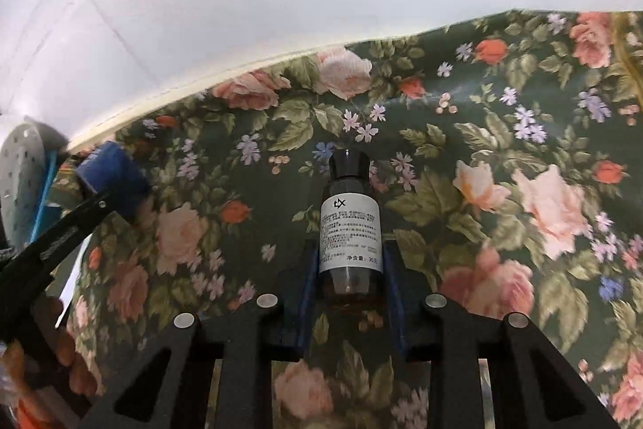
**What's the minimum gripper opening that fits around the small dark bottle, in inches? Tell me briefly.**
To grasp the small dark bottle, the gripper must open about 1 inch.

